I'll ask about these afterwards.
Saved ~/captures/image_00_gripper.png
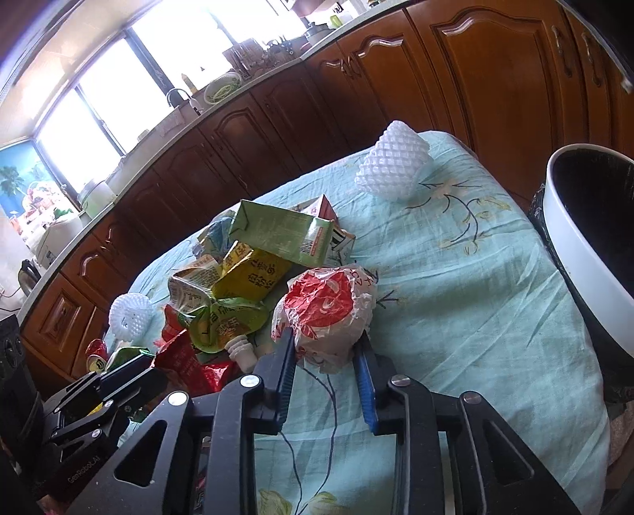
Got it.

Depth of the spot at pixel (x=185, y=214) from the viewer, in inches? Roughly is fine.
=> The range from the camera to the spot at pixel (x=185, y=214) is 51 in.
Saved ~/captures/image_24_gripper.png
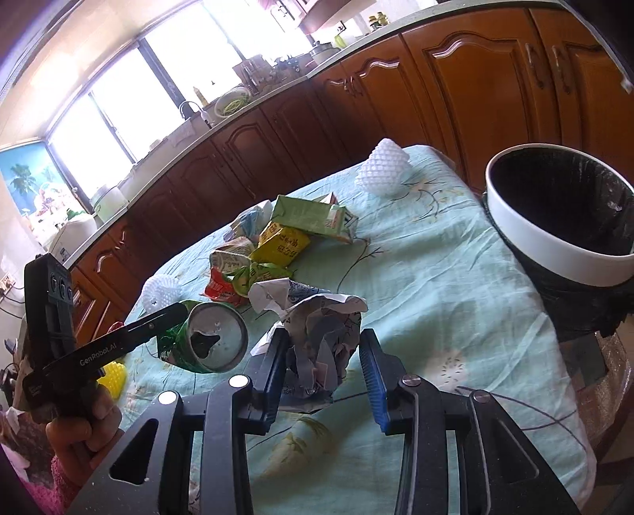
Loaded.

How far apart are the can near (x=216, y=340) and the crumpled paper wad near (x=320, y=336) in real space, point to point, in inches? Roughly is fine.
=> The distance separating the can near (x=216, y=340) and the crumpled paper wad near (x=320, y=336) is roughly 4 in.
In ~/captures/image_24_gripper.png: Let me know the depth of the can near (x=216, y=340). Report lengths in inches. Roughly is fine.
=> The z-distance from the camera to the can near (x=216, y=340) is 6 in.
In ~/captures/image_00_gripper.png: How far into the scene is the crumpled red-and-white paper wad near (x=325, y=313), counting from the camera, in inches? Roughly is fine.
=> The crumpled red-and-white paper wad near (x=325, y=313) is at a depth of 4 in.
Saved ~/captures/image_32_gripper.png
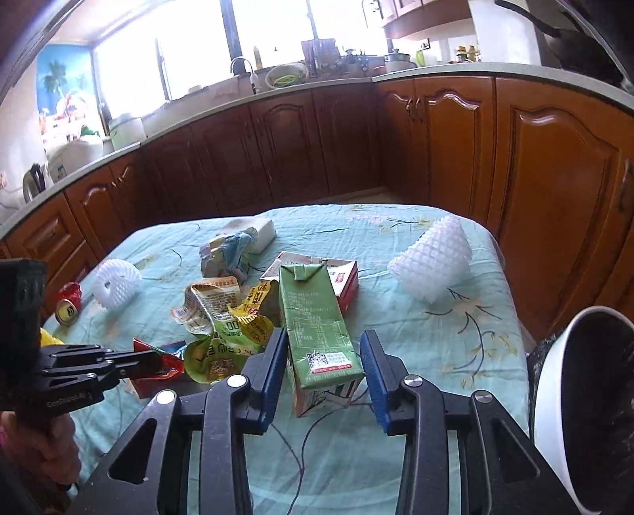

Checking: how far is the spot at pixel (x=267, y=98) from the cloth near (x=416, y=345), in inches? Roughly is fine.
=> The distance separating the spot at pixel (x=267, y=98) and the cloth near (x=416, y=345) is roughly 55 in.
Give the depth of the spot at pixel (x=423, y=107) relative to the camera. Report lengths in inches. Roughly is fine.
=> The spot at pixel (x=423, y=107) lies at roughly 30 in from the camera.
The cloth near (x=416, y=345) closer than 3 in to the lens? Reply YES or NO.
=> NO
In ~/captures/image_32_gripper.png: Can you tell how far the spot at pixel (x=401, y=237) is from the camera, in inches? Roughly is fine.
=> The distance between the lens and the spot at pixel (x=401, y=237) is 12 in.
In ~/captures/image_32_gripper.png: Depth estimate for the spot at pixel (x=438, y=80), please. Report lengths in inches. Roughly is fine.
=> The depth of the spot at pixel (x=438, y=80) is 23 in.
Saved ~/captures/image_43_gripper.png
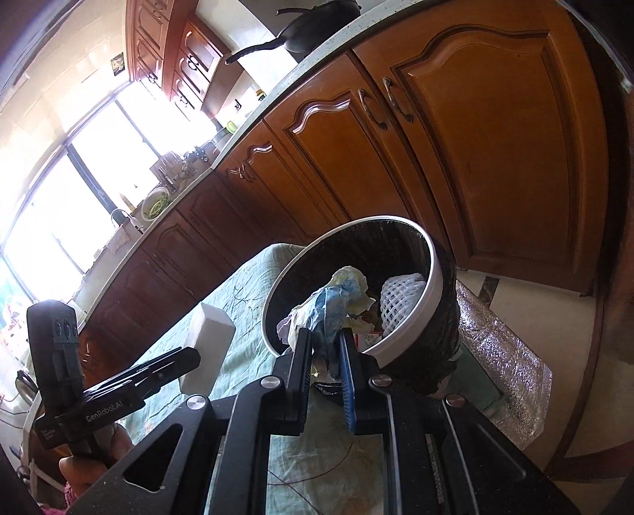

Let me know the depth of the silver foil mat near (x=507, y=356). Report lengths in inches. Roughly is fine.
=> The camera's distance to the silver foil mat near (x=507, y=356) comes out to 12 in.
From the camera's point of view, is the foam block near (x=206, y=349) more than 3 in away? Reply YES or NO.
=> YES
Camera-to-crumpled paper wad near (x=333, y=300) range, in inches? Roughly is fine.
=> The depth of the crumpled paper wad near (x=333, y=300) is 5 in.
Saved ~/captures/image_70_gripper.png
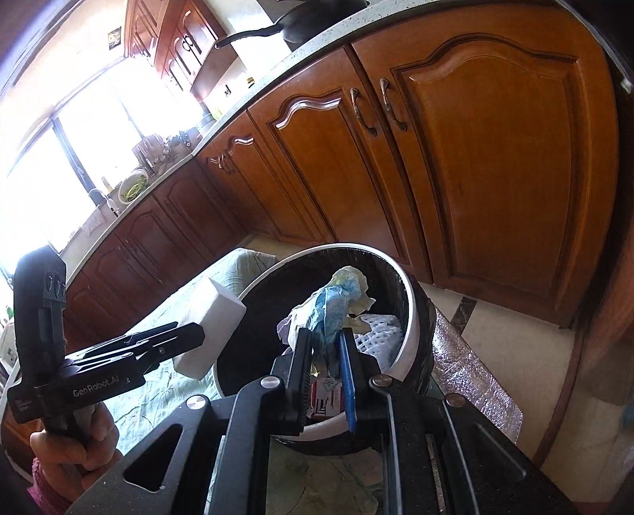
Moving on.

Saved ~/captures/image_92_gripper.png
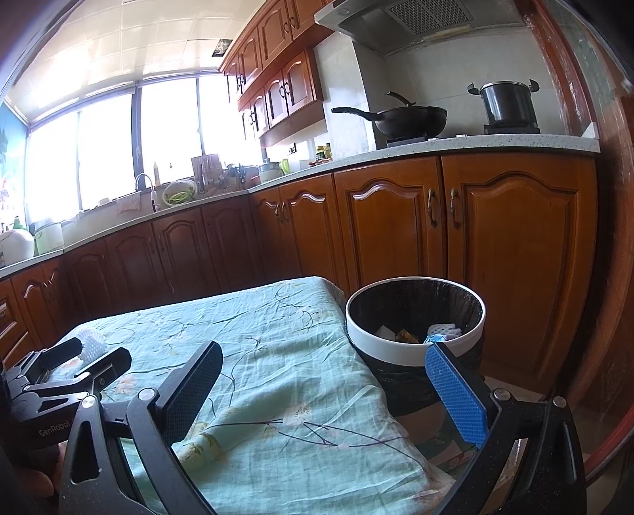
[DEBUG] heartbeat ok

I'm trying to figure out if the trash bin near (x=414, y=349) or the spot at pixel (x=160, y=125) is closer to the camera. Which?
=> Looking at the trash bin near (x=414, y=349) and the spot at pixel (x=160, y=125), what sits nearer the lens is the trash bin near (x=414, y=349).
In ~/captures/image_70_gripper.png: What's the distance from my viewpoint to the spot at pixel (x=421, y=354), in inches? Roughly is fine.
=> The scene depth at the spot at pixel (x=421, y=354) is 7 in.
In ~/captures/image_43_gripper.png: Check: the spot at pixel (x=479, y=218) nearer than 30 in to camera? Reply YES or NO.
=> YES
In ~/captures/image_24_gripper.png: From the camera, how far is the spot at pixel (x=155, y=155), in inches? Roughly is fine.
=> In camera coordinates, the spot at pixel (x=155, y=155) has a depth of 58 in.
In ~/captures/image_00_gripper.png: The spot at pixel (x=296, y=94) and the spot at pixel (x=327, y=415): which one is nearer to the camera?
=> In the depth comparison of the spot at pixel (x=296, y=94) and the spot at pixel (x=327, y=415), the closer one is the spot at pixel (x=327, y=415).
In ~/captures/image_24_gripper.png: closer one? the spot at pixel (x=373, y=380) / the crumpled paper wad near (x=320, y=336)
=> Of the spot at pixel (x=373, y=380) and the crumpled paper wad near (x=320, y=336), the shallower in depth is the spot at pixel (x=373, y=380).
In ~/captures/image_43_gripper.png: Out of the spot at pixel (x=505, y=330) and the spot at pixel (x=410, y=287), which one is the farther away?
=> Measured from the camera, the farther of the spot at pixel (x=505, y=330) and the spot at pixel (x=410, y=287) is the spot at pixel (x=505, y=330).
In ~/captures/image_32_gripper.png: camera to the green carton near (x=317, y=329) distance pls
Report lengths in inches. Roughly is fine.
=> In camera coordinates, the green carton near (x=317, y=329) has a depth of 5 in.
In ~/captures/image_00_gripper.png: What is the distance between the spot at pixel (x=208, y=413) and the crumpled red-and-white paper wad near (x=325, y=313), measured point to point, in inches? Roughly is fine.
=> distance from the spot at pixel (x=208, y=413) to the crumpled red-and-white paper wad near (x=325, y=313) is roughly 3 in
